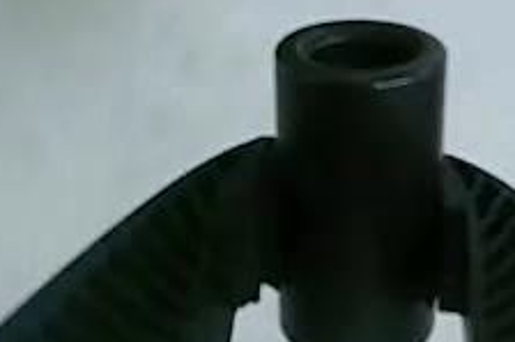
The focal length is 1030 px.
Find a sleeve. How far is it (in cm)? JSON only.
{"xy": [357, 113], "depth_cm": 12.0}
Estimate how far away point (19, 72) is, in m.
0.22
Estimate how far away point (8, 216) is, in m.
0.21
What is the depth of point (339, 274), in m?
0.13
